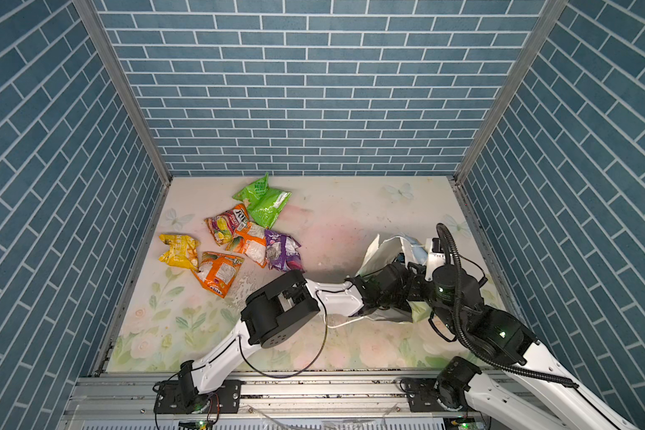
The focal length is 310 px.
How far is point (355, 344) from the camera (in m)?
0.840
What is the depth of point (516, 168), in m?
0.952
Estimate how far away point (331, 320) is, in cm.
87.8
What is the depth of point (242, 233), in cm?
101.8
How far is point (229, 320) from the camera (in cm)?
88.1
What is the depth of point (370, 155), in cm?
121.2
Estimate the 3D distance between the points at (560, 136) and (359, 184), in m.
0.637
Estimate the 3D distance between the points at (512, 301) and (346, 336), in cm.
55.0
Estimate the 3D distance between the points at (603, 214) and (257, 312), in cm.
77.5
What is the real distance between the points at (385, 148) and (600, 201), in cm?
63.9
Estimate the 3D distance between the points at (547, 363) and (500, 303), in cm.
49.0
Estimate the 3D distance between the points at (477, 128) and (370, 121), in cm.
39.6
